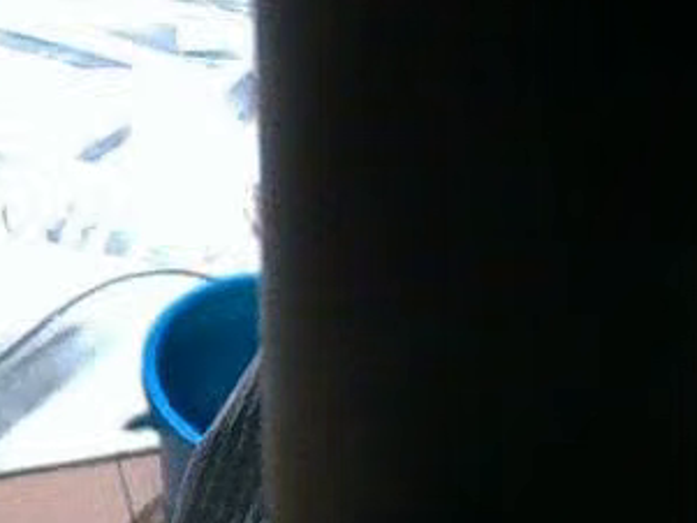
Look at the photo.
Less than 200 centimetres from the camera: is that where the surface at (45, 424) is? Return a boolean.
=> true
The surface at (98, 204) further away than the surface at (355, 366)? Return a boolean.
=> true
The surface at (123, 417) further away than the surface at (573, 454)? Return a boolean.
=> true
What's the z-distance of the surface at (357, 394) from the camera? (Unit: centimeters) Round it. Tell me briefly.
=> Roughly 7 centimetres.
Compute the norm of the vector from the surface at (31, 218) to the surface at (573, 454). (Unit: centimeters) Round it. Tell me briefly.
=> About 140 centimetres apart.
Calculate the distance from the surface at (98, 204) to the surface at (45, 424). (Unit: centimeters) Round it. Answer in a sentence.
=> It's about 43 centimetres.
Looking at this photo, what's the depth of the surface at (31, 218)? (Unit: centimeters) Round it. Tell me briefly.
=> Roughly 138 centimetres.
